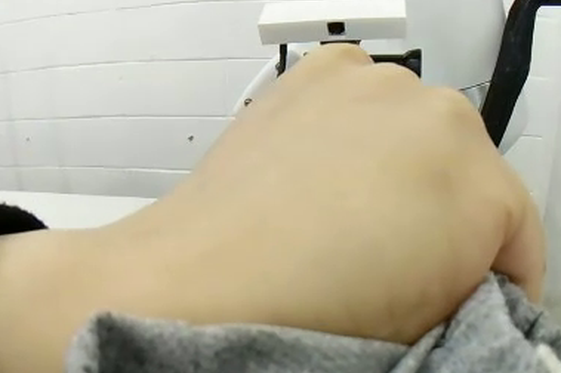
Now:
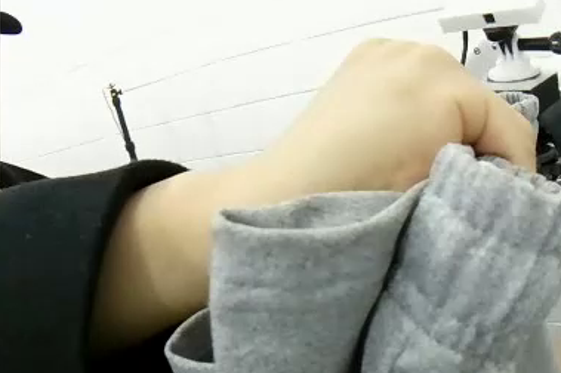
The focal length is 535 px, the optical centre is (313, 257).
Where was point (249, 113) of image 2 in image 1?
[47, 78]
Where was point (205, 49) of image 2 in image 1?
[15, 4]
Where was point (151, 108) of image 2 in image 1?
out of view
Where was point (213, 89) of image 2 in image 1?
[16, 48]
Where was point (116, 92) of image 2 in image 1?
out of view
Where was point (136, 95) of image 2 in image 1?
out of view
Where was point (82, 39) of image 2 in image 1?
out of view
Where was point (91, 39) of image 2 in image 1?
out of view
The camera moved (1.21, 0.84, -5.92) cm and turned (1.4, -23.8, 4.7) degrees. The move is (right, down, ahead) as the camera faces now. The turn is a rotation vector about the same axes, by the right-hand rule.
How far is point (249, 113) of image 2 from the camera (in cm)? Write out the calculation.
Match in image 1: (47, 78)
Lens distortion: too large to triangulate
Estimated depth ≈ 206.1 cm
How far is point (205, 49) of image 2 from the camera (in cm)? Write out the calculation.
Match in image 1: (15, 4)
Lens distortion: too large to triangulate
Estimated depth ≈ 200.1 cm
